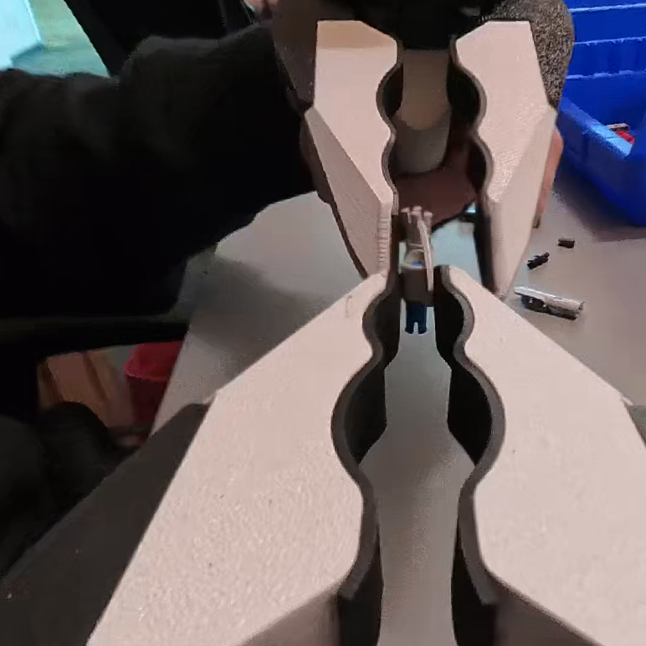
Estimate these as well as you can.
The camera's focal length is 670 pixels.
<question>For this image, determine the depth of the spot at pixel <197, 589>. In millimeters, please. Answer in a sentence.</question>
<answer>Along the camera's viewing axis, the spot at pixel <197, 589> is 71 millimeters out.</answer>
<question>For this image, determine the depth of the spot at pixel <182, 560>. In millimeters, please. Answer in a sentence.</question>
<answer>Along the camera's viewing axis, the spot at pixel <182, 560> is 75 millimeters out.</answer>
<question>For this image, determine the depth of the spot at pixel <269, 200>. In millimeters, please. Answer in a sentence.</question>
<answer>Along the camera's viewing axis, the spot at pixel <269, 200> is 361 millimeters out.</answer>
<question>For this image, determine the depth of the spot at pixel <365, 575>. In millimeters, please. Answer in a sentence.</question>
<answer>Along the camera's viewing axis, the spot at pixel <365, 575> is 71 millimeters out.</answer>
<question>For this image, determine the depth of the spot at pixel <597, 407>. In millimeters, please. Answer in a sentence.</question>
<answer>Along the camera's viewing axis, the spot at pixel <597, 407> is 89 millimeters out.</answer>
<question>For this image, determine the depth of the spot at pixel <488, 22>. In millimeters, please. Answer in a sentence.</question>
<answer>Along the camera's viewing axis, the spot at pixel <488, 22> is 213 millimeters out.</answer>
